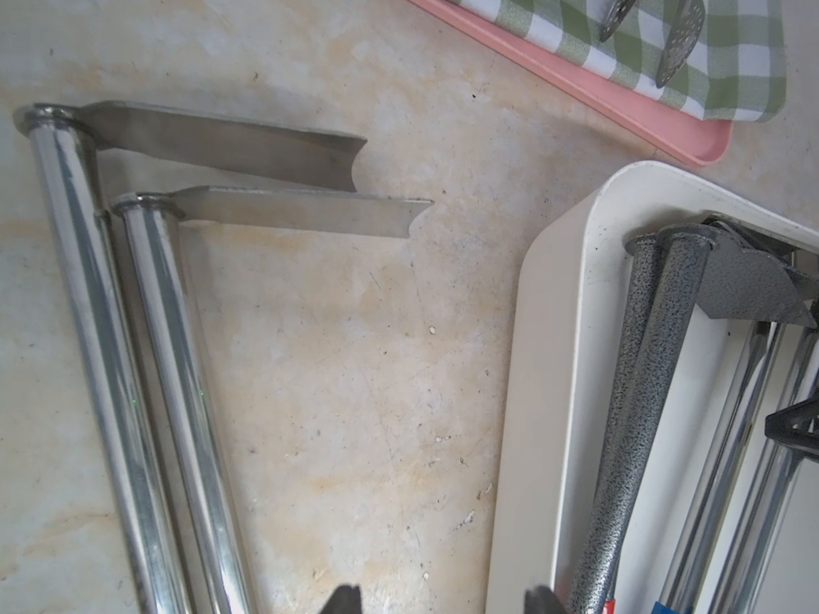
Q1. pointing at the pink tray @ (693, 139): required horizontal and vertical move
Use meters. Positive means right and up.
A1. (0.214, 0.089)

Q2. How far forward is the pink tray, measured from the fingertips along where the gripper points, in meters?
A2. 0.303

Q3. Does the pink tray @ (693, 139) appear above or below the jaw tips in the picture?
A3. above

